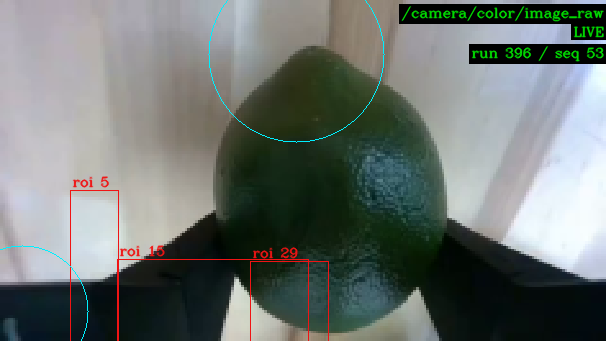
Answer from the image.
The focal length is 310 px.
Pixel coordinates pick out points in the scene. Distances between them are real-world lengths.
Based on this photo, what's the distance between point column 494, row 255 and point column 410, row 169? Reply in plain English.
As the crow flies, point column 494, row 255 to point column 410, row 169 is 2.7 cm.

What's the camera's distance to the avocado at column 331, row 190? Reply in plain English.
Measured from the camera, the avocado at column 331, row 190 is 6.7 cm away.

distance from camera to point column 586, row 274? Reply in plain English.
From the lens, point column 586, row 274 is about 15.4 cm away.

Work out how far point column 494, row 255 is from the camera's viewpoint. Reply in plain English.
From where the picture was taken, point column 494, row 255 is about 6.9 cm away.

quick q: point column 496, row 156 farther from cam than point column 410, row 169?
yes

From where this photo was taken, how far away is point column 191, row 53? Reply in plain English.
The depth of point column 191, row 53 is 10.2 cm.

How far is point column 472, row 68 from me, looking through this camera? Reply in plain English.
Measured from the camera, point column 472, row 68 is 10.6 cm away.

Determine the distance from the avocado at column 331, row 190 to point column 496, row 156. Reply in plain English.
The 3D distance between the avocado at column 331, row 190 and point column 496, row 156 comes to 9.1 cm.

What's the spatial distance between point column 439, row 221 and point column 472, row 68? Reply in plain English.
A string stretched from point column 439, row 221 to point column 472, row 68 would measure 6.1 cm.

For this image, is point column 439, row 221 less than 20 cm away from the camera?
yes

